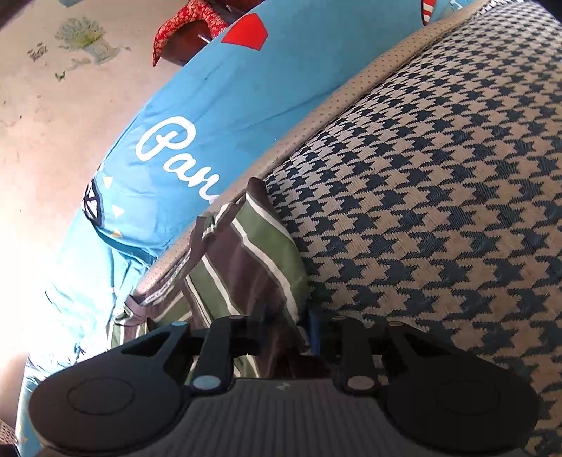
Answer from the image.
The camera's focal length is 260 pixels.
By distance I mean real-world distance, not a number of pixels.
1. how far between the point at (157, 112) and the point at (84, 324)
roughly 447 mm
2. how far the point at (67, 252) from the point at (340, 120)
roughly 485 mm
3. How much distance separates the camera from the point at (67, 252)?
roughly 354 mm
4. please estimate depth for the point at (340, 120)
roughly 259 mm
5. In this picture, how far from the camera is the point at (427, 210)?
roughly 143 mm
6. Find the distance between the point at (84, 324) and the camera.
roughly 414 mm
